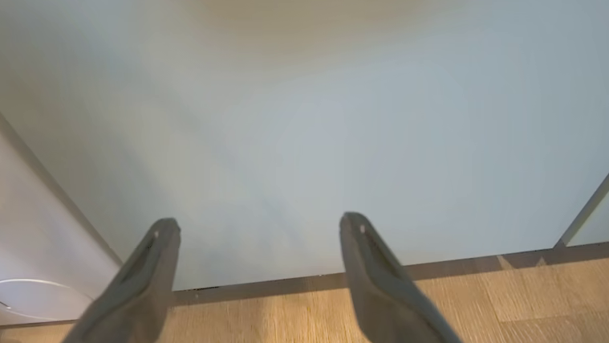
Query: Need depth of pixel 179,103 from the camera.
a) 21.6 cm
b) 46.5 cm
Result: a)
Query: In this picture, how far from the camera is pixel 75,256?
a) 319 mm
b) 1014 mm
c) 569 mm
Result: a)
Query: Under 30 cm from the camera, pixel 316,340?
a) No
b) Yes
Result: a)
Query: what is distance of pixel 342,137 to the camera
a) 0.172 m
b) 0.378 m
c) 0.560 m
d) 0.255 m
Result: d)
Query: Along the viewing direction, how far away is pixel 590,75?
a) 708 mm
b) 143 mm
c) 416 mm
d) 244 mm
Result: d)
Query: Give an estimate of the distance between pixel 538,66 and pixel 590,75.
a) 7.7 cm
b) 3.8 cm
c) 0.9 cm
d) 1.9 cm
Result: b)
